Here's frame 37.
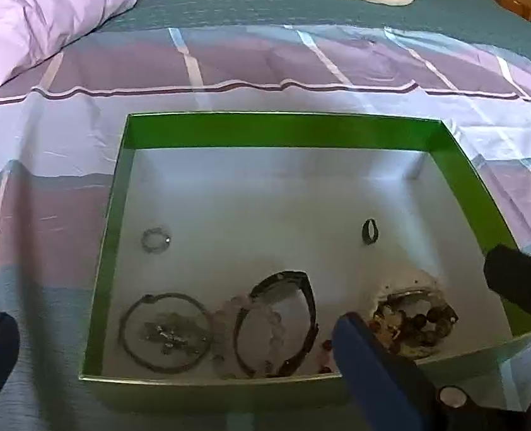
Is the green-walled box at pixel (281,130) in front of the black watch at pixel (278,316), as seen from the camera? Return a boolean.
False
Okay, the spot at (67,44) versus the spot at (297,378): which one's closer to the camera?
The spot at (297,378).
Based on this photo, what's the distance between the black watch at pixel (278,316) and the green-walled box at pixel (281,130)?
Approximately 0.14 meters.
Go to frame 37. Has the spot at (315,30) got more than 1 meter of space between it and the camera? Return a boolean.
False
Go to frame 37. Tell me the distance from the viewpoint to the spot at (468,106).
Approximately 0.51 meters.
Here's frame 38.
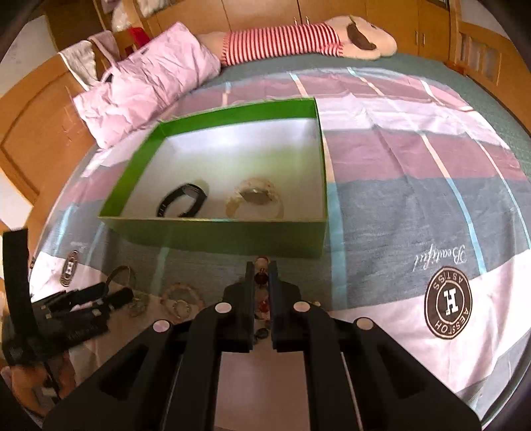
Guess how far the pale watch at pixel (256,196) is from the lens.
Approximately 0.23 meters.
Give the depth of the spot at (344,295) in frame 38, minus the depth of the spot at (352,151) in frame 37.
-0.16 meters.
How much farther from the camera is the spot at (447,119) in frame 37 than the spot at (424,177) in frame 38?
0.24 meters.
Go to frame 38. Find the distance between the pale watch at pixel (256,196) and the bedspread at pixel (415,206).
Approximately 0.20 meters.
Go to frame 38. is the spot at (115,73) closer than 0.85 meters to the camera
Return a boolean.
True
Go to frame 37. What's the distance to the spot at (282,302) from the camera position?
Approximately 0.27 meters.
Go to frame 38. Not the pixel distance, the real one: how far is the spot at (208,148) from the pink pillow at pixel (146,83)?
Approximately 0.41 meters.
